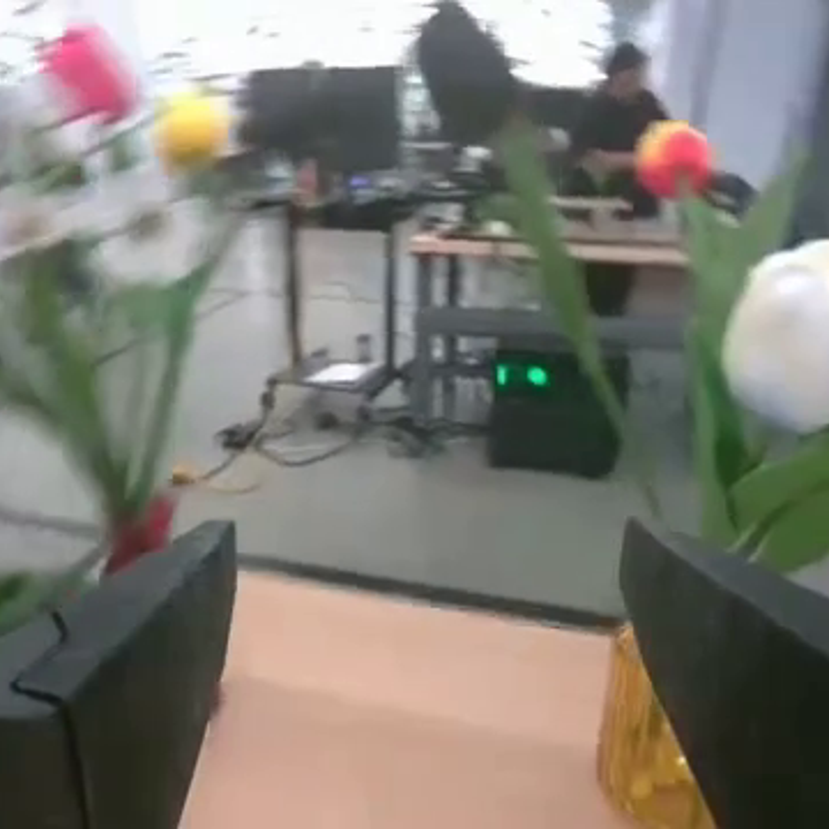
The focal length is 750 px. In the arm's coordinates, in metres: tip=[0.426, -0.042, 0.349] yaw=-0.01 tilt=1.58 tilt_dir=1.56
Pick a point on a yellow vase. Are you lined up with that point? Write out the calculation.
Yellow vase: at (650, 735)
Spot straight below the gripper: below the image
Error right in the image ≈ 0.104 m
Error up in the image ≈ 0.144 m
Image right, in the arm's axes = (cos(yaw), sin(yaw)) = (cos(-0.01), sin(-0.01)) = (1.000, -0.010)
Image up, in the arm's axes = (-sin(yaw), cos(yaw)) = (0.010, 1.000)
Move = error right * image right + error up * image up = 0.104 * (1.000, -0.010) + 0.144 * (0.010, 1.000) = (0.105, 0.143) m
New position = tip + move = (0.426, -0.042) + (0.105, 0.143) = (0.531, 0.101) m
Distance to move = sqrt(0.105^2 + 0.143^2) = 0.177 m
Lined up (within 0.02 m)? 0.177 >= 0.02, so no
